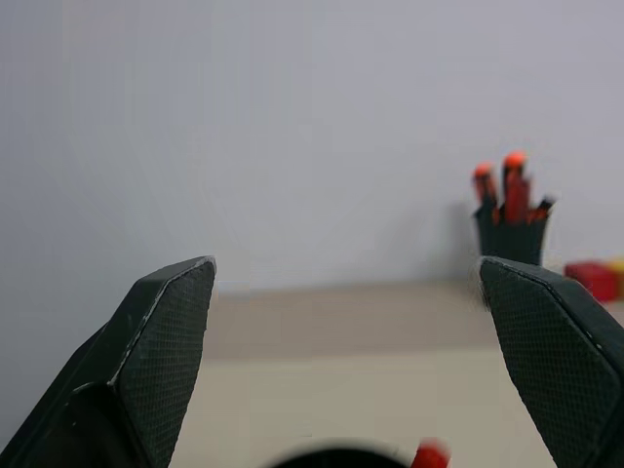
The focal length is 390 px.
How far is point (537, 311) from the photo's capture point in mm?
75

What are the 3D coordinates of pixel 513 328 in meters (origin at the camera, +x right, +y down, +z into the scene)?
(0.045, 0.021, 0.085)

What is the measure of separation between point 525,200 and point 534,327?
426 mm

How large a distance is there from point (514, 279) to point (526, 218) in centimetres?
42.3

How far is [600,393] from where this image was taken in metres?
0.059

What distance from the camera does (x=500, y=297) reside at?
9.1cm

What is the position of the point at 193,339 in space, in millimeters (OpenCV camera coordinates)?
(-26, 23, 83)

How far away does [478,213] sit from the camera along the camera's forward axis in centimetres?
48.2

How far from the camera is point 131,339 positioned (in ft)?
0.199

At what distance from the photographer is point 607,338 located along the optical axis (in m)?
0.060

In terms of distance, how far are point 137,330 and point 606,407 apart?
2.94 inches

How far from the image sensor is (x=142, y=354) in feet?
0.203

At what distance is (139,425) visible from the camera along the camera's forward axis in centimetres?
6.0

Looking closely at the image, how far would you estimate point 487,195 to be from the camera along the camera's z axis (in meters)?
0.480

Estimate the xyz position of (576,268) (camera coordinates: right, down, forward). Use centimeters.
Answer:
(34.8, 4.4, 50.0)

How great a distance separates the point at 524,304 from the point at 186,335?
0.071 m

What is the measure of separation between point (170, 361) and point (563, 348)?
0.071 meters

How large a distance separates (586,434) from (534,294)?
0.082ft
